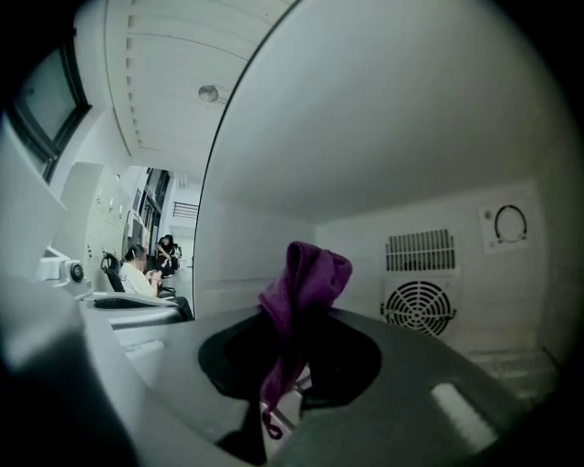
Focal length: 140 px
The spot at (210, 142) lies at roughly 173.7 centimeters from the camera.
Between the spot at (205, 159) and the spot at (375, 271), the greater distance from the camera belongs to the spot at (205, 159).
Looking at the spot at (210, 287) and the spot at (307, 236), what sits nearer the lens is the spot at (210, 287).
